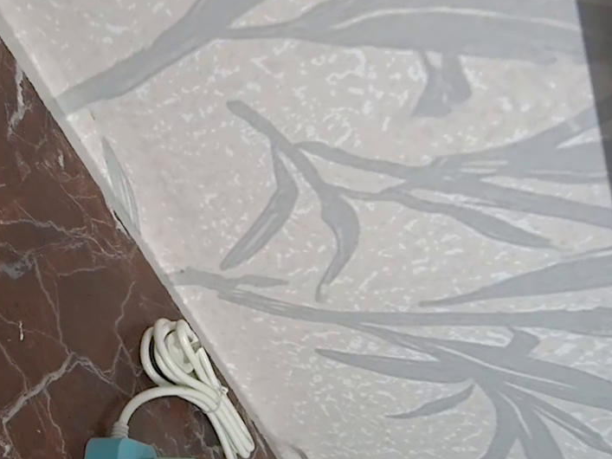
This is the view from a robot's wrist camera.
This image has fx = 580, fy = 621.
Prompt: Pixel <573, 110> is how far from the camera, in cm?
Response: Approximately 47.4 centimetres.

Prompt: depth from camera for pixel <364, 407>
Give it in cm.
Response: 69.5 centimetres from the camera.

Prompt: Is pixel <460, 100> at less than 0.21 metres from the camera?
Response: No.

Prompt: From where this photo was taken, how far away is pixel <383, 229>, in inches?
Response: Roughly 21.5 inches from the viewpoint.

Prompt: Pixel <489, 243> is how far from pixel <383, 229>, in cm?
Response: Approximately 8.0 centimetres.

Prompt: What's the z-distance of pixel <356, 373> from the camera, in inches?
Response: Maybe 26.1 inches.

